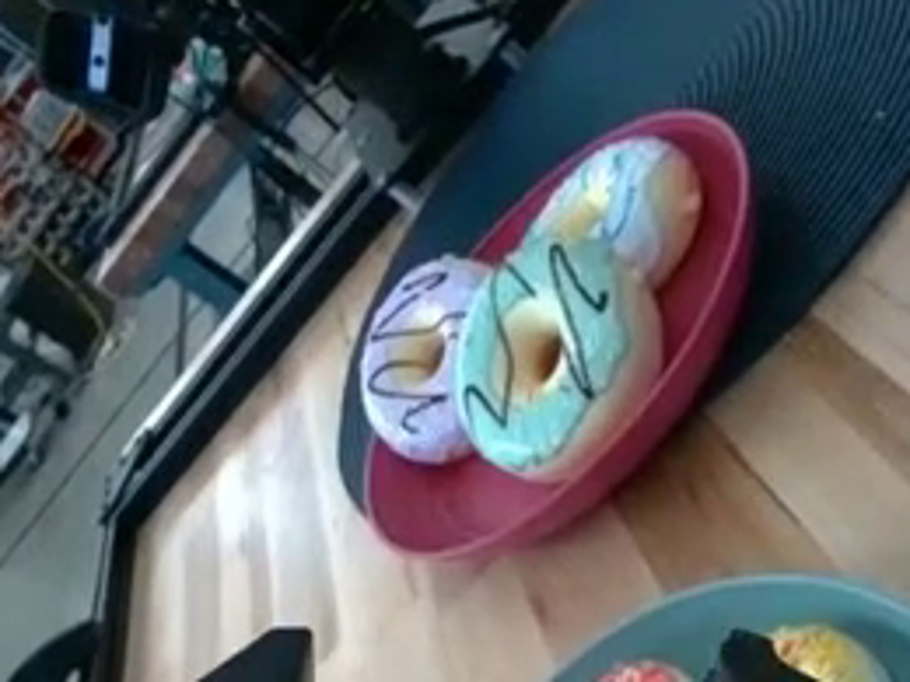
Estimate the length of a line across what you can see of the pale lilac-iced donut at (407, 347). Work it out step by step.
Physical size ≈ 8.3 cm
Edges: (407, 457), (431, 263)
Apparent size = √((431 − 407)² + (457 − 263)²) = 195 px
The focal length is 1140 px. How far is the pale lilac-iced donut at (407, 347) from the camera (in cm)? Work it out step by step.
Distance from the camera = focal length × physical size / apparent size = 1140 × 8.3 / 195 = 48.5 cm
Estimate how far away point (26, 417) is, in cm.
496.9
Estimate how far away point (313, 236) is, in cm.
82.5
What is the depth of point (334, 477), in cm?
59.4
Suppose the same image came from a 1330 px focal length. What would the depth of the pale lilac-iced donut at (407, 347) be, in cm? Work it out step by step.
Distance from the camera = focal length × physical size / apparent size = 1330 × 8.3 / 195 = 56.6 cm
